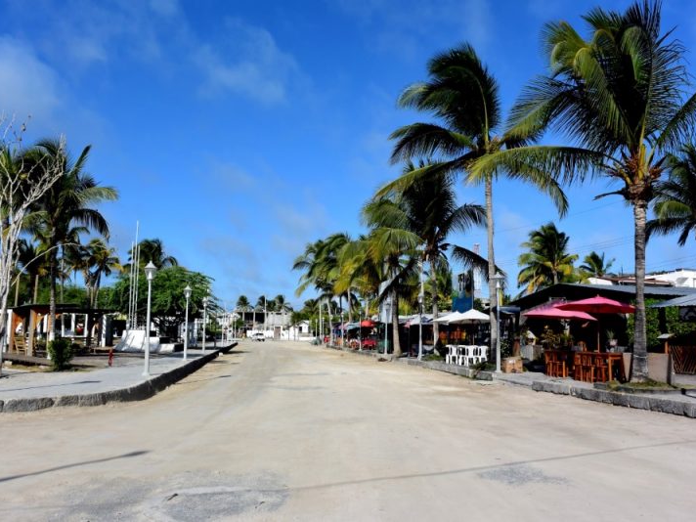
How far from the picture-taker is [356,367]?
27461 millimetres

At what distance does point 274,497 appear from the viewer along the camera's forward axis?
533 cm

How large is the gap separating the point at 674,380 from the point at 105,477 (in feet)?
43.4

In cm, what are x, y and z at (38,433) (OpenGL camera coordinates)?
(-471, -262, -884)

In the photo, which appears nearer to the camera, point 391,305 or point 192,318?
point 391,305

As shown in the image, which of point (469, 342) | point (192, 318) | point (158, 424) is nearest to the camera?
point (158, 424)

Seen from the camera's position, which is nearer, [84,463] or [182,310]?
[84,463]

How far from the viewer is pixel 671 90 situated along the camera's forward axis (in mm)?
13208

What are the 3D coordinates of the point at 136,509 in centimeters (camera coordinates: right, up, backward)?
(-180, -211, -495)

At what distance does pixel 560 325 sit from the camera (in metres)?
29.1

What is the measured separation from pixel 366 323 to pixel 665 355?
37.0 metres

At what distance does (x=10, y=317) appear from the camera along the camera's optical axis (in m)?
24.0

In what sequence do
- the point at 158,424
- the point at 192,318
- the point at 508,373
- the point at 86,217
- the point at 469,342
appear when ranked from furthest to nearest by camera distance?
1. the point at 192,318
2. the point at 469,342
3. the point at 86,217
4. the point at 508,373
5. the point at 158,424

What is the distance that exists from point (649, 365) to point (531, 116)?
6573 mm

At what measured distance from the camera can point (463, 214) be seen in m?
27.4

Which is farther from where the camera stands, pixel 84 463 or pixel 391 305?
pixel 391 305

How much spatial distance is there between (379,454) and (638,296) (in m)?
8.86

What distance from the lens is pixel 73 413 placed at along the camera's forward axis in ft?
36.3

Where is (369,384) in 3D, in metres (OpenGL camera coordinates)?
(0.66, -3.73, -17.67)

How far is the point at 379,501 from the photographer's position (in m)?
5.19

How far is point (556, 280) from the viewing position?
1856 inches

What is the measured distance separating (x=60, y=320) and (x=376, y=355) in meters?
27.7

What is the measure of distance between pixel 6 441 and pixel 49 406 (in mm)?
3435
